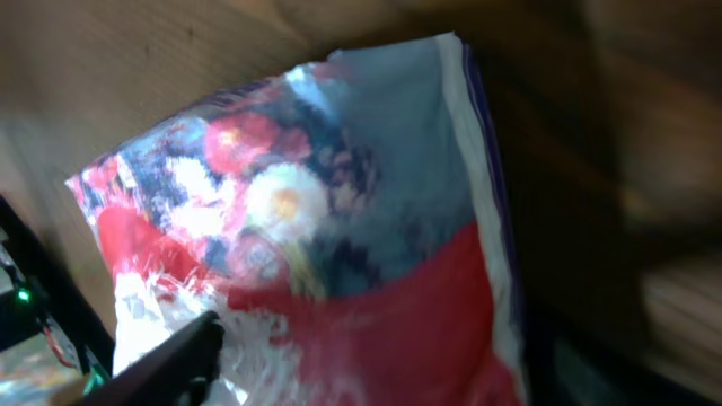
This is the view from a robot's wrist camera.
The estimated depth of the blurred pouch at pixel [339, 226] from the camera is 7.7 centimetres.
Looking through the camera, the surface at [316, 273] is about 7.9 centimetres away.
Of the surface at [283, 143] and the surface at [135, 72], the one sitting further away is the surface at [135, 72].
